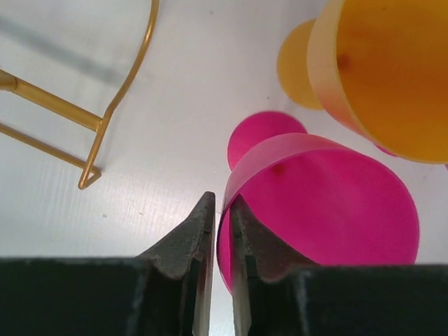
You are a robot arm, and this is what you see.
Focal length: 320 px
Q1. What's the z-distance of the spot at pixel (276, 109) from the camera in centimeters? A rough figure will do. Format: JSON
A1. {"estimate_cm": 28}

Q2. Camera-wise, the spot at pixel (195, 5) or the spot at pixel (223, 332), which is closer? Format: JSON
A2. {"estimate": "spot at pixel (195, 5)"}

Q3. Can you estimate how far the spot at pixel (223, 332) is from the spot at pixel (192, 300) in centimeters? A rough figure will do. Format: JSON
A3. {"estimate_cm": 32}

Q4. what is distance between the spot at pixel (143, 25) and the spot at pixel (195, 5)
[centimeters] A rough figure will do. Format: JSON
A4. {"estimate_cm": 5}

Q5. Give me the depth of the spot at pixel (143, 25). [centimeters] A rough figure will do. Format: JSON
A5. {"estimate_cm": 26}

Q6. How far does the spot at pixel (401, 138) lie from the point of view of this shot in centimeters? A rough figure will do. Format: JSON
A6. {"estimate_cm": 14}

